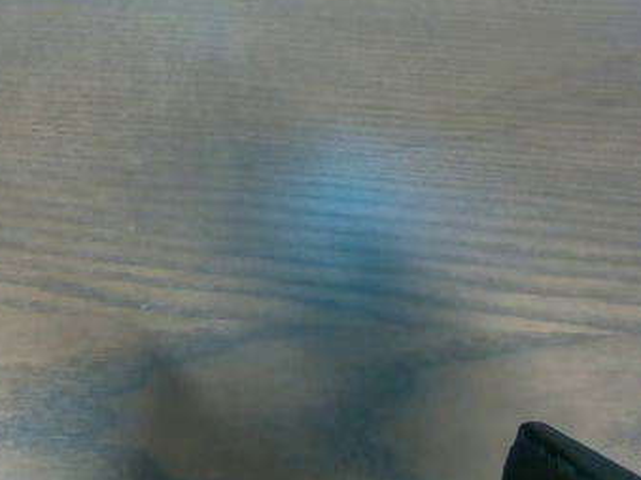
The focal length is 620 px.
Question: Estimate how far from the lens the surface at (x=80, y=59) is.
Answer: 25.7 centimetres or so.

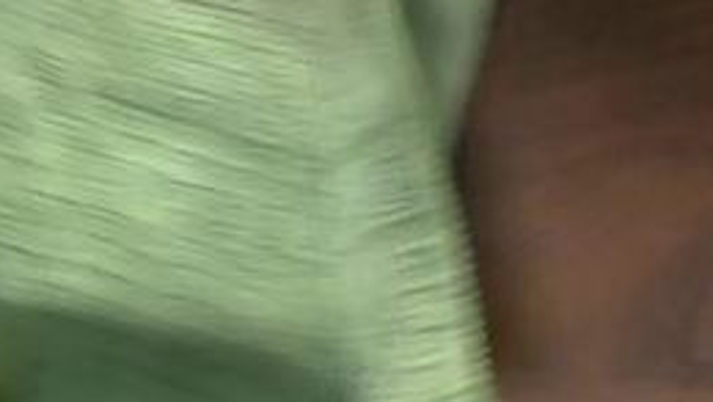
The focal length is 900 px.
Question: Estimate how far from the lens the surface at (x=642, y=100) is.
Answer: 21.5 centimetres or so.

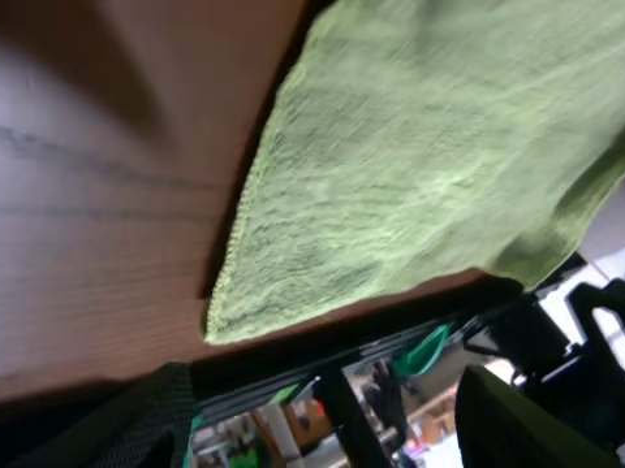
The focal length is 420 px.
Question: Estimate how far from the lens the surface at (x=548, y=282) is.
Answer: 45.0 centimetres or so.

